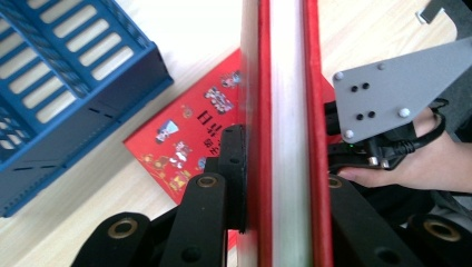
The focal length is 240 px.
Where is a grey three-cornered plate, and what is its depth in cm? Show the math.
Location: (390, 92)
Edges: (398, 56), (414, 116)
Size in pixels = sqrt((414 - 398)**2 + (116 - 56)**2) = 62 px
Physical size ~ 4.0 cm
Distance = focal length * physical size / size in pixels = 240 * 4.0 / 62 = 15.5 cm
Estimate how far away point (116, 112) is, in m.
0.28
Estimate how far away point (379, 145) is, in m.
0.17
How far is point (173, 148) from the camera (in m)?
0.28
